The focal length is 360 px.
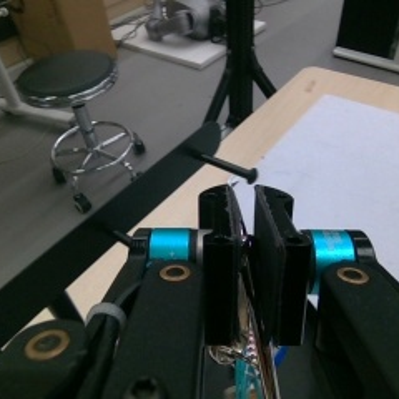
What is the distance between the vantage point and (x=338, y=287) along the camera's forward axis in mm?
67

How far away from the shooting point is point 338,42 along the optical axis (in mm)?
2010

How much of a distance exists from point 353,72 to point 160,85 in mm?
1043

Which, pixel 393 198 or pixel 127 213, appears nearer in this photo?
pixel 127 213

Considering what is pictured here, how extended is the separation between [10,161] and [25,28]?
1.03 meters

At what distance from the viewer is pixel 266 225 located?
0.09 m

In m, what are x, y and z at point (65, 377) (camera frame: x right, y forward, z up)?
(-0.019, 0.050, -0.025)

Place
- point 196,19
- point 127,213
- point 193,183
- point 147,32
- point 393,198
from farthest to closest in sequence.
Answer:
point 147,32 > point 196,19 > point 193,183 > point 393,198 > point 127,213

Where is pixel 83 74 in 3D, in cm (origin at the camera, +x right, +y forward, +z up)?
(-35.9, 113.0, 39.1)

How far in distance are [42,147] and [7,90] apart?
364mm

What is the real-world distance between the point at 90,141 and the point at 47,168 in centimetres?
29.1

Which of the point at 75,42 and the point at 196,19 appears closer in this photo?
the point at 75,42

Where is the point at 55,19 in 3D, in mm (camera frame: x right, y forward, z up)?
(-750, 1893, 943)

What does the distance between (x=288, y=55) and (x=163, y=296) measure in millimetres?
2299

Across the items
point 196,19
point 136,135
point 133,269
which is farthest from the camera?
point 196,19

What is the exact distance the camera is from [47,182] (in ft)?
4.85

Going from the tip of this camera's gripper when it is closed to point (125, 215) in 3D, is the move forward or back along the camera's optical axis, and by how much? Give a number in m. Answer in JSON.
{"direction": "forward", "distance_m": 0.066}

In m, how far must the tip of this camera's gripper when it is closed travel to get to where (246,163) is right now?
0.39

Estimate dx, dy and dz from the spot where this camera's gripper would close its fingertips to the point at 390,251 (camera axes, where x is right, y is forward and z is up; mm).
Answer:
(182, 249, -46)

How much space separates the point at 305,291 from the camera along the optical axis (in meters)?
0.08

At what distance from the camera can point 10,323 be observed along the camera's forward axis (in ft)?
0.48

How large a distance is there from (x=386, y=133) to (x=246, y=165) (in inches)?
7.91

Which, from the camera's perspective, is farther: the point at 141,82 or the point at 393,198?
the point at 141,82

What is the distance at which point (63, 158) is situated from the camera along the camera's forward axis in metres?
1.54

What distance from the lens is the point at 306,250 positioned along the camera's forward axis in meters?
0.08

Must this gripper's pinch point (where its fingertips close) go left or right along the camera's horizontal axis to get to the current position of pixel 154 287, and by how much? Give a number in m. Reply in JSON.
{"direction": "left", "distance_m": 0.021}

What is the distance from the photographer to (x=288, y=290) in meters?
0.08
